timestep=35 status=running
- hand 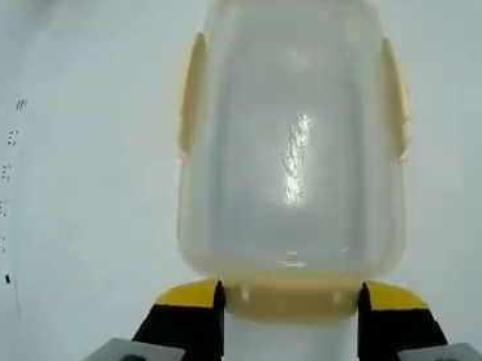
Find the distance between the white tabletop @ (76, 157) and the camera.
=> ~228mm.
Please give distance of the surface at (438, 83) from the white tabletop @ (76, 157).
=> ~339mm.
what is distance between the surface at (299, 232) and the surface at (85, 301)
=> ~202mm.
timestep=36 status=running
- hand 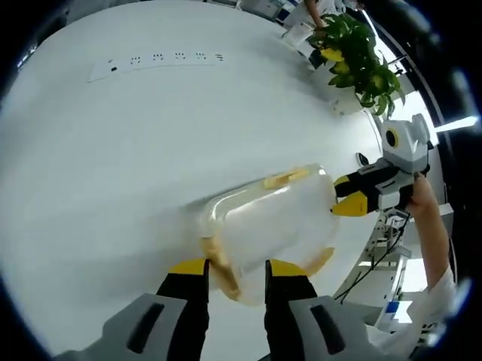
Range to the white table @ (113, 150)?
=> ~145mm.
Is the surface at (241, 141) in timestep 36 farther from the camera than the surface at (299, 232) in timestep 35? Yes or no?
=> Yes.
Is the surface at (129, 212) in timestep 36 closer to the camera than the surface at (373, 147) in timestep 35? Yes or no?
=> Yes.
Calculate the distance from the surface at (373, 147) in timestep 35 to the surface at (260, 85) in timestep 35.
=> ~90mm.
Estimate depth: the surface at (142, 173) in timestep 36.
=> ~159mm.
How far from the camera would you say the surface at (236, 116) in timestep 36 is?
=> ~234mm.
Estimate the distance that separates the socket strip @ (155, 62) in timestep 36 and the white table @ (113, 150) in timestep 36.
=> ~179mm.
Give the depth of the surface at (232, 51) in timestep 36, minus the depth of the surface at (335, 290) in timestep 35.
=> 170mm.
